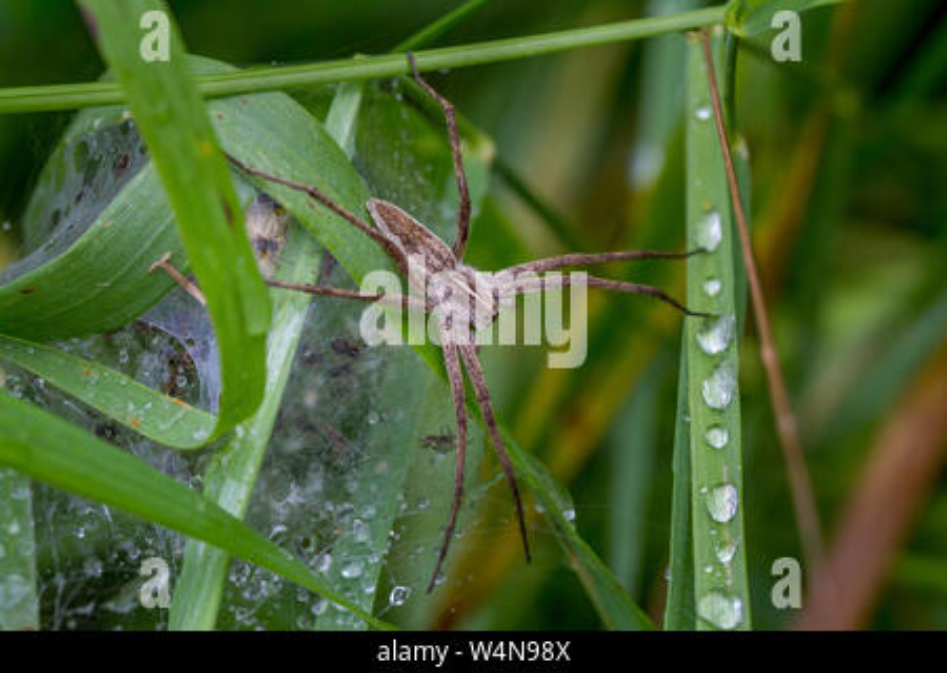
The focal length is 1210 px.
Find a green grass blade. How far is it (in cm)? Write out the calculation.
Pixel: (712, 377)
Endpoints: (699, 45), (720, 625)
Apparent size = sqrt((720 - 699)**2 + (625 - 45)**2) = 580 px
Actual size ~ 4.1 cm
Distance = focal length * actual size / apparent size = 1210 * 4.1 / 580 = 8.6 cm
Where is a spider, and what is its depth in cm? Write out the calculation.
Pixel: (455, 297)
Endpoints: (232, 158), (527, 558)
Apparent size = sqrt((527 - 232)**2 + (558 - 158)**2) = 497 px
Actual size ~ 4.0 cm
Distance = focal length * actual size / apparent size = 1210 * 4.0 / 497 = 9.7 cm
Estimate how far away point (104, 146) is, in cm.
9.4
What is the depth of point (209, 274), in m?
0.072
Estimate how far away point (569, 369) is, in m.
0.126
